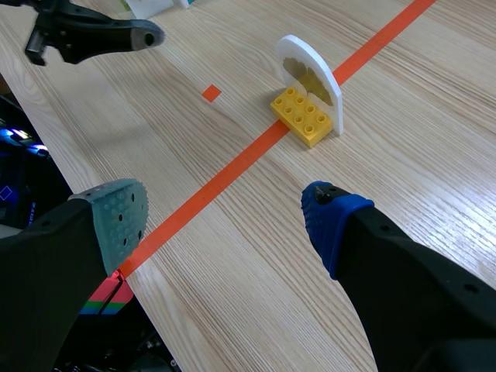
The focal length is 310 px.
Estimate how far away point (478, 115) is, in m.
0.30
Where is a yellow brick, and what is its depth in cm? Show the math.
Pixel: (307, 122)
Opposite edges: (281, 95), (323, 137)
Size in pixels = sqrt((323 - 281)^2 + (137 - 95)^2) = 59 px
Physical size: about 6.5 cm
Distance from the camera = focal length * physical size / size in pixels = 310 * 6.5 / 59 = 34.2 cm
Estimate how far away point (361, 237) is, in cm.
9.7
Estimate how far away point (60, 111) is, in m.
0.43
